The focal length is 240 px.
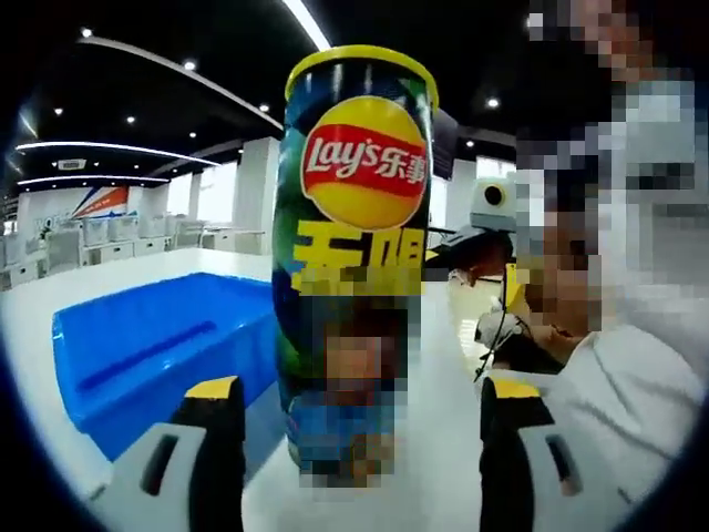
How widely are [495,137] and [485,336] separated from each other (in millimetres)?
3891

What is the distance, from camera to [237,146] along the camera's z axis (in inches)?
152.49

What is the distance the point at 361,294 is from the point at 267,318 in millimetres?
121

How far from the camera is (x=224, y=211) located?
4.460m

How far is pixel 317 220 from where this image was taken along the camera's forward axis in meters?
0.066

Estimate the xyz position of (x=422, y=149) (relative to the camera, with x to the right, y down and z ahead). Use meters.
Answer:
(0.021, -0.042, 0.071)

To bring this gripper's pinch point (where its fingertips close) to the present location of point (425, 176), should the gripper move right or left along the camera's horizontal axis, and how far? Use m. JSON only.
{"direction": "right", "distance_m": 0.025}

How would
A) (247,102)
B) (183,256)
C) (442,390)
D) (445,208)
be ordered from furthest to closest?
(445,208) → (247,102) → (183,256) → (442,390)

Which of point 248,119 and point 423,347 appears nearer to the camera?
point 423,347

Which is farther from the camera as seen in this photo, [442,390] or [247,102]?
[247,102]

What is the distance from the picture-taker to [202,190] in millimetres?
4527

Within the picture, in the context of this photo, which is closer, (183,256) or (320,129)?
(320,129)

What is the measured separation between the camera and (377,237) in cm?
6.9

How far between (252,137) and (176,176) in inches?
122.05

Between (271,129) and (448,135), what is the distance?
379.4cm

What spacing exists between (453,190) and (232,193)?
463.3 centimetres

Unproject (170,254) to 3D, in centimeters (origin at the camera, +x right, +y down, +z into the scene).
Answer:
(-83.5, -6.9, 75.6)

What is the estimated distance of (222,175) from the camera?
4376 mm

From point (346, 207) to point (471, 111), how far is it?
3.734m

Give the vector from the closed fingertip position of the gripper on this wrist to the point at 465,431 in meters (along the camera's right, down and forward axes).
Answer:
(0.083, 0.074, 0.011)

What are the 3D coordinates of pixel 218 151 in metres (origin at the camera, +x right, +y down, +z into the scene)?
(-3.150, -2.609, 3.917)

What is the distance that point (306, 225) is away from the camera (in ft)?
0.222

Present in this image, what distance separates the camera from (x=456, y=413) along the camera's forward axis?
0.157 m

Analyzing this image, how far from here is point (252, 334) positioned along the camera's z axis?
0.146 m

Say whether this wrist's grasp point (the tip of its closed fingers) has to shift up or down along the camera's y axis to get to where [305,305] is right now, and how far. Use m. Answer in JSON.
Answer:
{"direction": "up", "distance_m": 0.039}

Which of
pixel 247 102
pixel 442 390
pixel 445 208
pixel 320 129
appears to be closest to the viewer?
pixel 320 129

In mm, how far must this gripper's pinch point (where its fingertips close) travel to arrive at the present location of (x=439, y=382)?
128
